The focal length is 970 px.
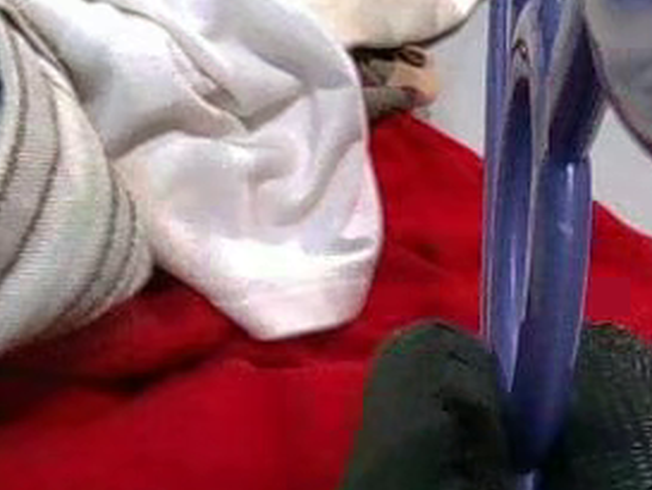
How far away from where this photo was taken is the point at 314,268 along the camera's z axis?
0.242 m

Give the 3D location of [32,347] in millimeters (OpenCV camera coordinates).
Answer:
(-57, 21, 195)

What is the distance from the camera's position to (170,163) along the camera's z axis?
22.5cm

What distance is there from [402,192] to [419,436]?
23.6 cm

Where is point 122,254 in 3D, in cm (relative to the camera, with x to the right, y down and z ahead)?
(-3.9, 0.2, 19.3)

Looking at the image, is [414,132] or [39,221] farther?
[414,132]

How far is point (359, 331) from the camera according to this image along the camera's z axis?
0.789 ft

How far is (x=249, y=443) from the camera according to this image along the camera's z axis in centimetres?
20.3

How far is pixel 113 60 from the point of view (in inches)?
8.52

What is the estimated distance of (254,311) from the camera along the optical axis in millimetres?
222

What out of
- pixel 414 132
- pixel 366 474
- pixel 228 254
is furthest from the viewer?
pixel 414 132

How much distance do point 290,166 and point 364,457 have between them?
0.635 ft

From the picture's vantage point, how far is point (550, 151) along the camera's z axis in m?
0.070

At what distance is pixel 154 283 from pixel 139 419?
3.2 centimetres

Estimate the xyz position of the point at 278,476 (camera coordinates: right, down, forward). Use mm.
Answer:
(-10, 49, 202)

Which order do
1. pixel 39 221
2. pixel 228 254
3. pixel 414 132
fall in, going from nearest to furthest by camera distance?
pixel 39 221 → pixel 228 254 → pixel 414 132

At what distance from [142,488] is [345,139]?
109 millimetres

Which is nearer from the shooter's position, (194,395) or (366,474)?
(366,474)

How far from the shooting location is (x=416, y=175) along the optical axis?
312 millimetres

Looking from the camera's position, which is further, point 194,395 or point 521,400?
point 194,395

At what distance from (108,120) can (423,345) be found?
146mm

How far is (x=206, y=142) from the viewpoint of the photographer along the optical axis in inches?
9.45

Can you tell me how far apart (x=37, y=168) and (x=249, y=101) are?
0.087 meters
